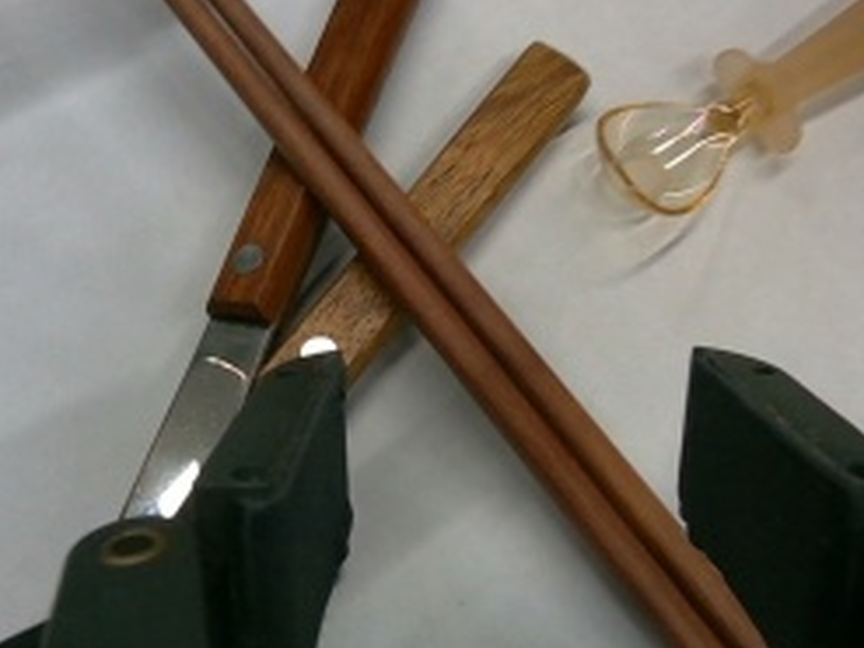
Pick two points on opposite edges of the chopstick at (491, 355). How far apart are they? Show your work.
True size ≈ 1.3 cm
Edge pixels: (463, 379), (520, 332)
Size in the image = sqrt((520 - 463)^2 + (379 - 332)^2) = 74 px
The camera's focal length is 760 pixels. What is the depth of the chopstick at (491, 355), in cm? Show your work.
Depth = focal length * true size / size in the image = 760 * 1.3 / 74 = 13.4 cm
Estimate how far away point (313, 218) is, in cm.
13.6
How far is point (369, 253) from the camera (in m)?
0.133
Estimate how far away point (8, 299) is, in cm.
13.2
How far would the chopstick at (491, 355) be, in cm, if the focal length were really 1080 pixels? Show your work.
Depth = focal length * true size / size in the image = 1080 * 1.3 / 74 = 19.0 cm
